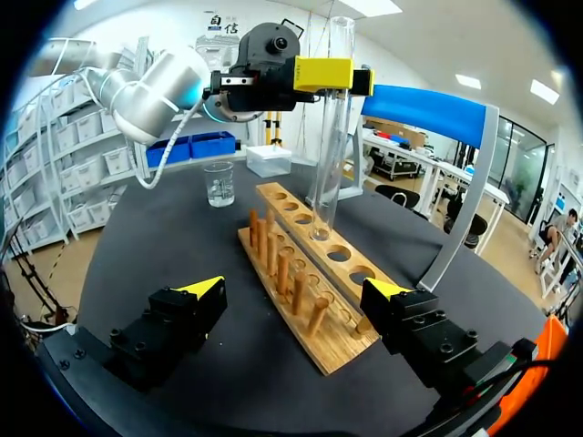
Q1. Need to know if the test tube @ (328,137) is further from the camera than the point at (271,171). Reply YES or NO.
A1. NO

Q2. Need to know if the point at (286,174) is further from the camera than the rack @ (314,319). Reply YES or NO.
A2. YES

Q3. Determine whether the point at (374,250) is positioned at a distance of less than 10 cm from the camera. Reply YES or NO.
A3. NO

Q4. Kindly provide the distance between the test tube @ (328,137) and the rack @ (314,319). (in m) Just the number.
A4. 0.144

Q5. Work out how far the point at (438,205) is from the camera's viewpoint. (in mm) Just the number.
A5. 2429

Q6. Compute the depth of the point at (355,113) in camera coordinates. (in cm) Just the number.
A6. 28.8

